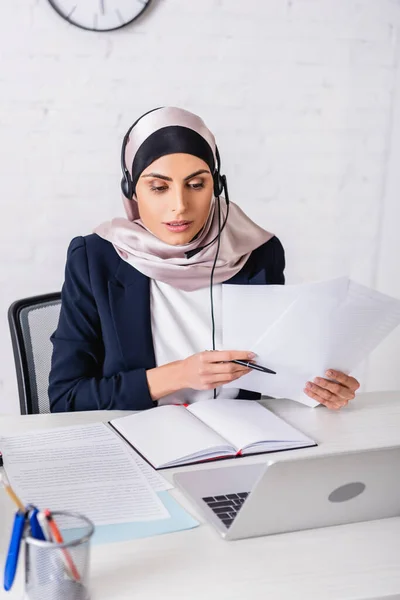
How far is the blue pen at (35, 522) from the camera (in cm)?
69.0
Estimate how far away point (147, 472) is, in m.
1.03
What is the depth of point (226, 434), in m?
1.18
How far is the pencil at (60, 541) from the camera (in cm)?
69.0
